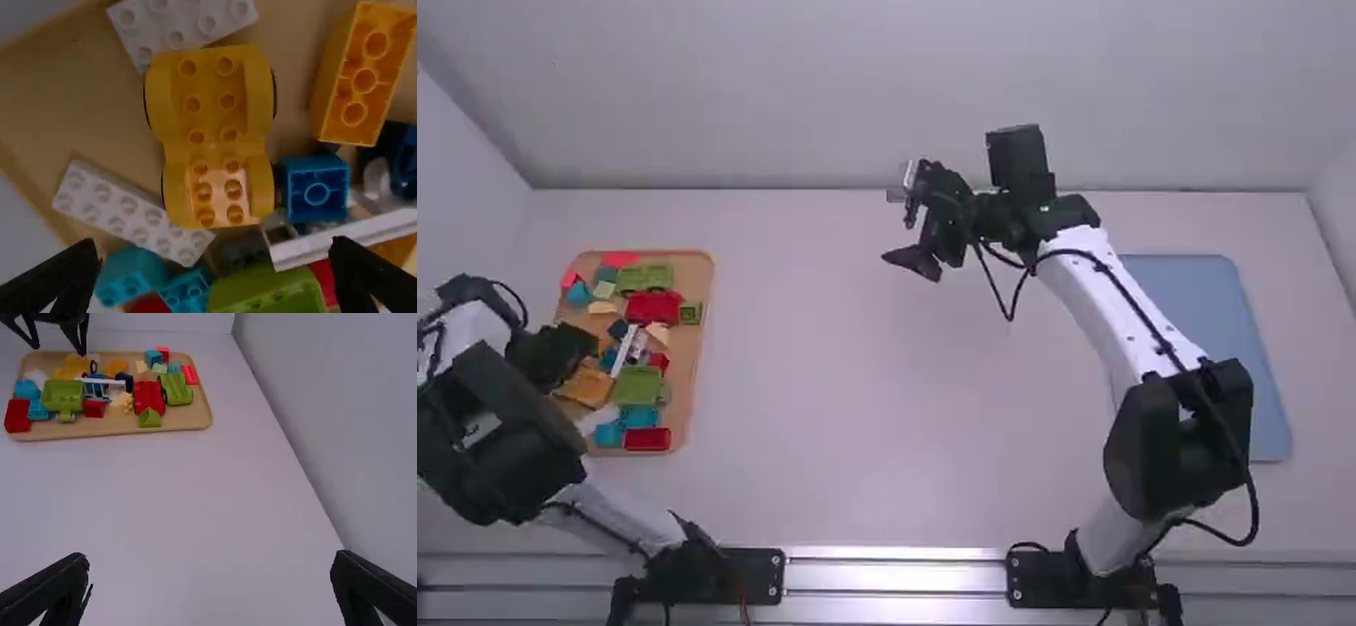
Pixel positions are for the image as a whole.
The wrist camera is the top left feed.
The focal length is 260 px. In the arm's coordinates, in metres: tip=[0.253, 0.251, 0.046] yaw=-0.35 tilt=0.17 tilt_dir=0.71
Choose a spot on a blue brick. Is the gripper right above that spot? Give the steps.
Blue brick: at (317, 190)
Going straight down, the gripper lands at: (208, 200)
Offset right in the image ≈ 0.060 m
Offset up in the image ≈ 0.003 m
Image right, in the arm's axes = (cos(yaw), sin(yaw)) = (cos(-0.35), sin(-0.35)) = (0.939, -0.343)
Image up, in the arm's axes = (-sin(yaw), cos(yaw)) = (0.343, 0.939)
Move = offset right × image right + offset up × image up = 0.060 × (0.939, -0.343) + 0.003 × (0.343, 0.939) = (0.057, -0.018) m
Target = tip + move = (0.253, 0.251) + (0.057, -0.018) = (0.310, 0.233) m
Distance to move = √(0.057² + (-0.018)²) = 0.060 m
Lined up (within 0.02 m)? 0.060 ≥ 0.02, so no
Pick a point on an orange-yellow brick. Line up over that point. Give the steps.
Orange-yellow brick: at (365, 74)
Going straight down, the gripper lands at: (208, 200)
Offset right in the image ≈ 0.079 m
Offset up in the image ≈ 0.063 m
Image right, in the arm's axes = (cos(yaw), sin(yaw)) = (cos(-0.35), sin(-0.35)) = (0.939, -0.343)
Image up, in the arm's axes = (-sin(yaw), cos(yaw)) = (0.343, 0.939)
Move = offset right × image right + offset up × image up = 0.079 × (0.939, -0.343) + 0.063 × (0.343, 0.939) = (0.096, 0.032) m
Target = tip + move = (0.253, 0.251) + (0.096, 0.032) = (0.349, 0.283) m
Distance to move = √(0.096² + 0.032²) = 0.101 m
Already lined up (within 0.02 m)? 0.101 ≥ 0.02, so no
